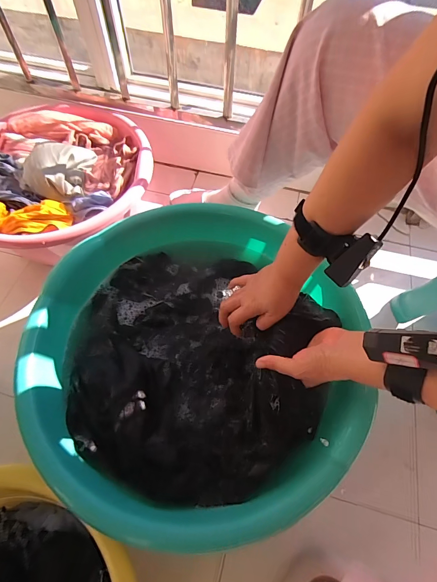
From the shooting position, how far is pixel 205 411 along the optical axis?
0.498m

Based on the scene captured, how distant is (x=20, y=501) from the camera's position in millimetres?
468

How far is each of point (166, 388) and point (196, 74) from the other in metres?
1.048

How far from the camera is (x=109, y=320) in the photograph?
0.569 metres

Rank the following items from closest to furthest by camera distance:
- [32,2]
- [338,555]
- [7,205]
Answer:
[338,555] < [7,205] < [32,2]

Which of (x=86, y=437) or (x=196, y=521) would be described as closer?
(x=196, y=521)

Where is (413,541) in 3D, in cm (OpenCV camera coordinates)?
(31.5, 40.5, 51.3)

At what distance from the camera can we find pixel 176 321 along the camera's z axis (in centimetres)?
56.8

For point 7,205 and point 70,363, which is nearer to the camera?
point 70,363

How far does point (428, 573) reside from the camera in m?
0.482

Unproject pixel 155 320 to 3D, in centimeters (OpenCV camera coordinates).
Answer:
(-11.2, 5.2, 56.6)

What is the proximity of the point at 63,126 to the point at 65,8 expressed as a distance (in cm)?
95.3

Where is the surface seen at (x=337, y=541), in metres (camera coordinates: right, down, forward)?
(0.189, 0.398, 0.505)

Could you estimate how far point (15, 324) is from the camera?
682mm

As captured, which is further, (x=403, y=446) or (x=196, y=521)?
(x=403, y=446)

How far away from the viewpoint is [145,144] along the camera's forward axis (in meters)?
0.743

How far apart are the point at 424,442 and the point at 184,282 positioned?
53.1 cm

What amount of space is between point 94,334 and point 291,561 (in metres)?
0.482

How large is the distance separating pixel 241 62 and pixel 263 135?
759 millimetres

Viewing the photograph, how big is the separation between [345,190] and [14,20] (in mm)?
1434

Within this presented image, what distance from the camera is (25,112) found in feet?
2.433

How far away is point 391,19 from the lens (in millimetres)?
356

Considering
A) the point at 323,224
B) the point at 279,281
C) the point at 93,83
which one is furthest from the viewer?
the point at 93,83
